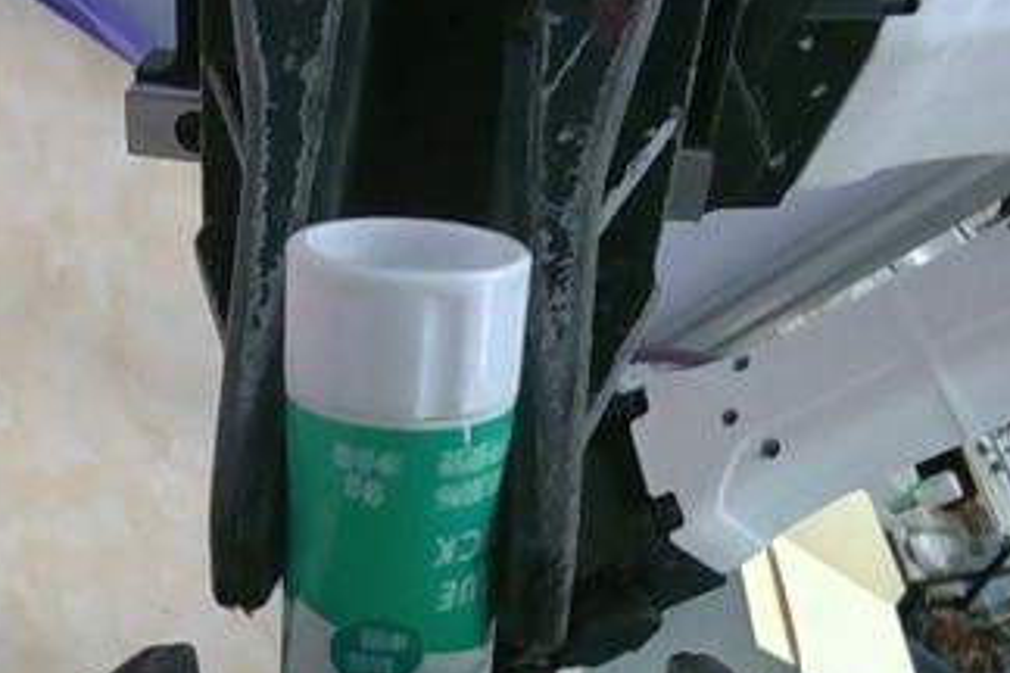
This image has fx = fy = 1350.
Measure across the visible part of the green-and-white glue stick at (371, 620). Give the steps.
Physical span: about 1.7 cm
Endpoints: (289, 613), (491, 632)
Span in the image = sqrt((491 - 289)^2 + (632 - 613)^2) = 203 px
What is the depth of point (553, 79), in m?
0.122
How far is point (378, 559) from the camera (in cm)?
11.0
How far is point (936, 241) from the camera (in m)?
0.758
